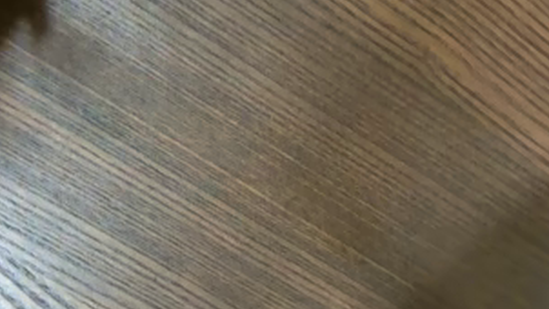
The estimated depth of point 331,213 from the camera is 18 cm.
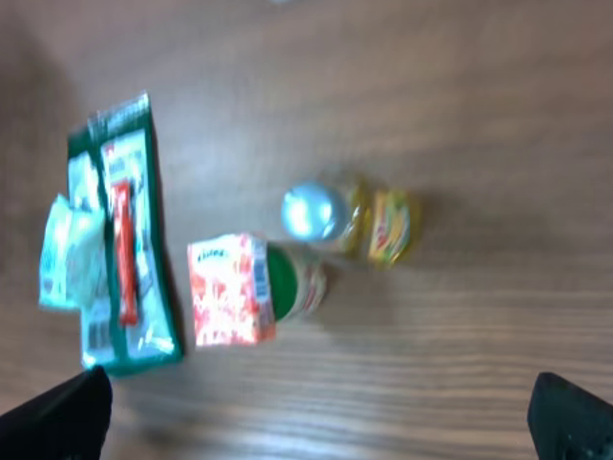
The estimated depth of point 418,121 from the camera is 36 cm.
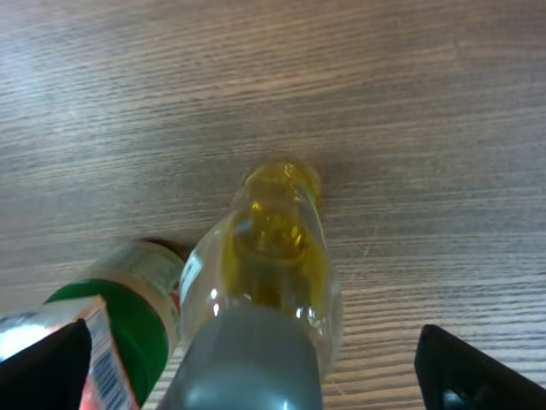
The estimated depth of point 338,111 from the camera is 21 cm.
